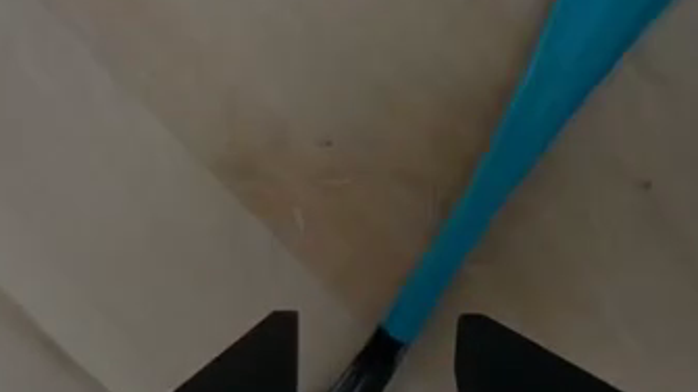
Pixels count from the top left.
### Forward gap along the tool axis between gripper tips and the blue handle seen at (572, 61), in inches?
0.8 in or so.

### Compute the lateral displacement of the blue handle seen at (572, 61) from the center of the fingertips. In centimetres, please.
3.1 cm right.

